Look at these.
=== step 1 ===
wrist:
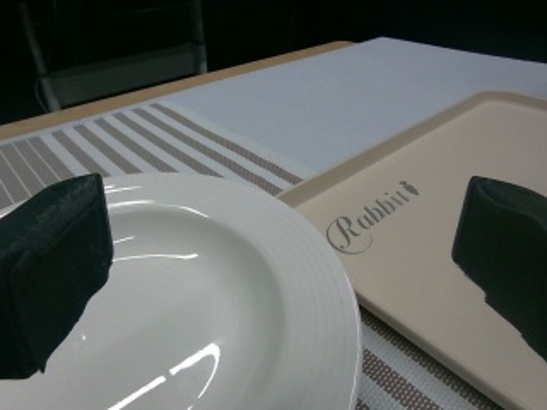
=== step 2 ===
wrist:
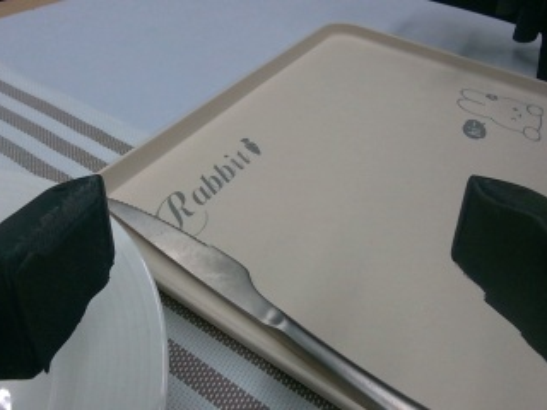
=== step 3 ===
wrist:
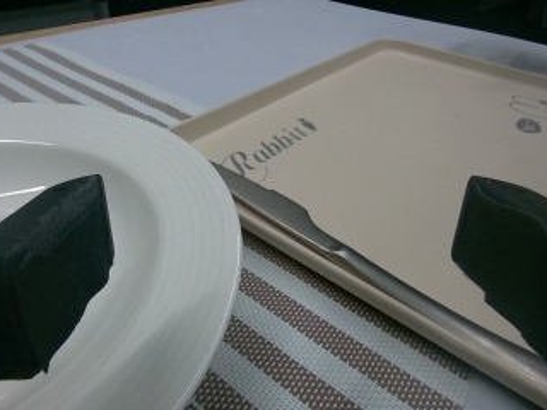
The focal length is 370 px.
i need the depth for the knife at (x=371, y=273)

Around 6.7 inches.

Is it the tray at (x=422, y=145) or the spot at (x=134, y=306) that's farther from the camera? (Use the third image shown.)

The tray at (x=422, y=145).

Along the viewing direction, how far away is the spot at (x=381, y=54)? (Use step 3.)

Around 17.5 inches.

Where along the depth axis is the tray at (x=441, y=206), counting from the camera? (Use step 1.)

Around 10.8 inches.

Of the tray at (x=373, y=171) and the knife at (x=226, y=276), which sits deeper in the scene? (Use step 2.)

The tray.

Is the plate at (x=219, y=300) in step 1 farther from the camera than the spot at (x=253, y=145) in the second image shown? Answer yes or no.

No.

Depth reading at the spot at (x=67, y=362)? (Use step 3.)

Around 4.6 inches.

